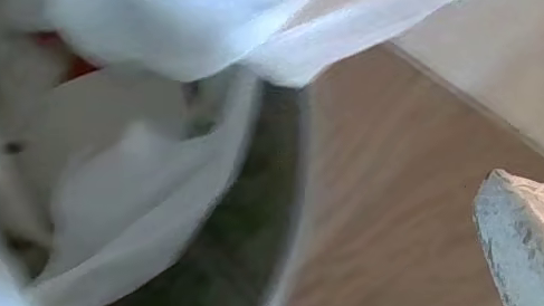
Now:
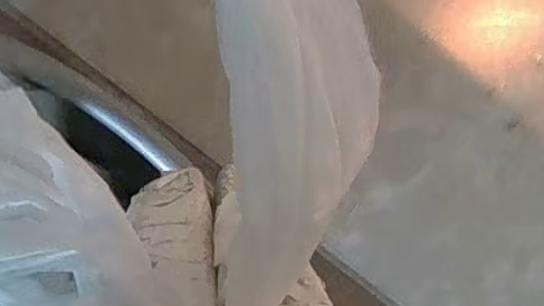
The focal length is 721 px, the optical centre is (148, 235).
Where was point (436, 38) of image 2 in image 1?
out of view
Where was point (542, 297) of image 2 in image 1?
[505, 6]
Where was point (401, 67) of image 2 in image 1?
out of view
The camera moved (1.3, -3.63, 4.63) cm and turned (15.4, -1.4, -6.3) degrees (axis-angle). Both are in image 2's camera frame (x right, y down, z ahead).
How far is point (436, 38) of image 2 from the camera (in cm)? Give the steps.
In image 1: out of view, so can't triangulate
Estimated depth ≈ 47.1 cm
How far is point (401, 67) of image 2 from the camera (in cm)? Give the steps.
In image 1: out of view, so can't triangulate
Estimated depth ≈ 46.9 cm
